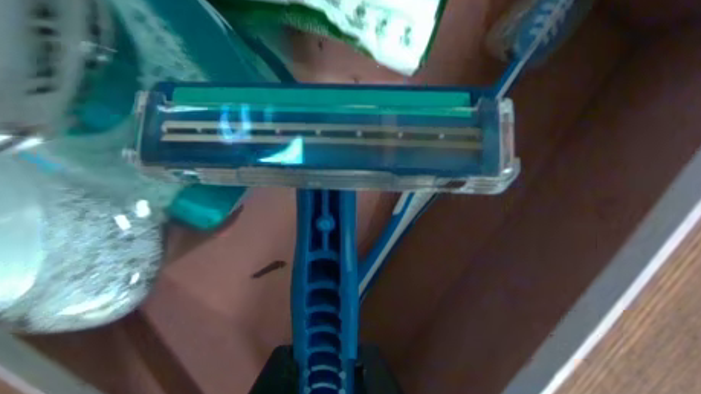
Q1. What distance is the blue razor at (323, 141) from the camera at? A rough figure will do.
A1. I'd estimate 6 cm.

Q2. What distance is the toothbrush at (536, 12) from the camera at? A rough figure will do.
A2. I'd estimate 18 cm.

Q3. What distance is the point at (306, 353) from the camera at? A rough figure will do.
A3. I'd estimate 8 cm.

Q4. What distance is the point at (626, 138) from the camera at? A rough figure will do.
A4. I'd estimate 16 cm.

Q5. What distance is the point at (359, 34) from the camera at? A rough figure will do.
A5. I'd estimate 18 cm.

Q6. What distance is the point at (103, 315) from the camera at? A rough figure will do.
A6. I'd estimate 11 cm.

